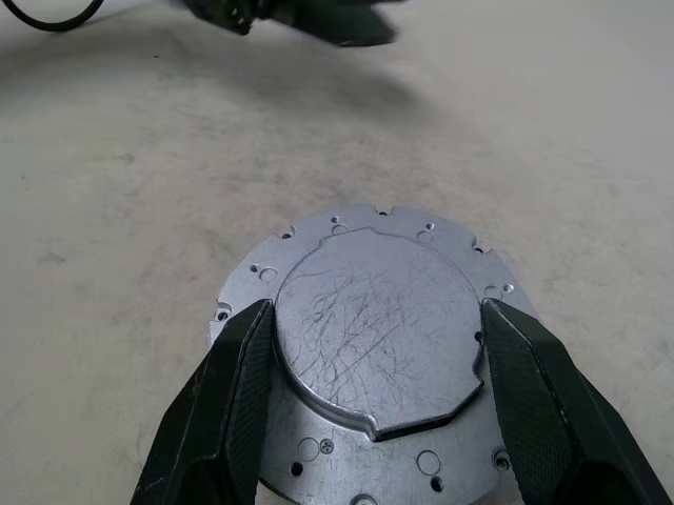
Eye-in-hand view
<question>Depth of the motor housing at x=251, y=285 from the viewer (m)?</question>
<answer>The motor housing at x=251, y=285 sits about 0.112 m away.</answer>
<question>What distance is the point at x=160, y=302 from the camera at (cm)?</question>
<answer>It's roughly 12.7 cm from the lens.</answer>
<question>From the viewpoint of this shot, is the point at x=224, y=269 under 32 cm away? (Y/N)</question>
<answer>Y</answer>
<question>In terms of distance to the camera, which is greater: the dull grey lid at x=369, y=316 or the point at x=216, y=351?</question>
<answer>The dull grey lid at x=369, y=316 is deeper.</answer>
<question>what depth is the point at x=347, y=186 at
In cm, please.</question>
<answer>Roughly 16.4 cm from the viewpoint.</answer>
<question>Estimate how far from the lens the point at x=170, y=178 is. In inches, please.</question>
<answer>Its depth is about 6.4 in.</answer>
